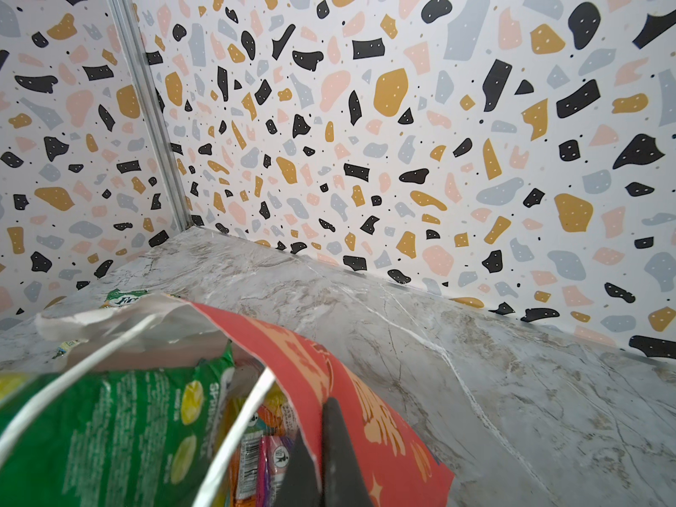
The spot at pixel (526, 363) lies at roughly 17.4 in from the camera.
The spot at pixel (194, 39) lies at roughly 21.9 in from the camera.
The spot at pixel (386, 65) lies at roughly 17.8 in from the camera.
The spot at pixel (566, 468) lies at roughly 13.1 in from the camera.
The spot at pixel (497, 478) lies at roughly 12.7 in from the camera.
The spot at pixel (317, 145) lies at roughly 22.0 in from the camera.
